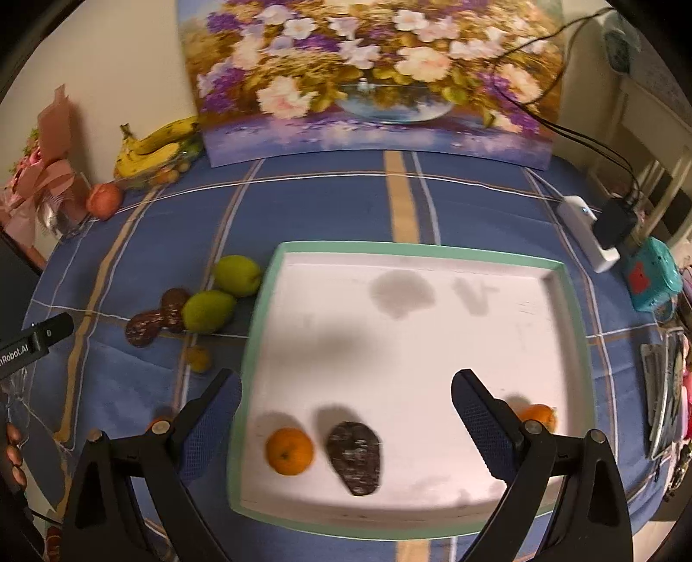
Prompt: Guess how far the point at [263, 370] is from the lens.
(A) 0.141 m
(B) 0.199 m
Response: B

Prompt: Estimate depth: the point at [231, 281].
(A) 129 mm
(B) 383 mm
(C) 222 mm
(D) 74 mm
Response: C

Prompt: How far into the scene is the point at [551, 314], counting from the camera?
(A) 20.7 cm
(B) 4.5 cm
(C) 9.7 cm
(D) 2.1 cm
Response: A

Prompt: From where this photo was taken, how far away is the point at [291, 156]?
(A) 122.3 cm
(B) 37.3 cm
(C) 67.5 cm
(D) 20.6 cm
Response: B

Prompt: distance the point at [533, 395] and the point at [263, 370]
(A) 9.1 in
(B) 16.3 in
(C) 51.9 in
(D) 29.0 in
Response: A

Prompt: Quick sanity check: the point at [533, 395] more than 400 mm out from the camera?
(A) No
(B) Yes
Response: A

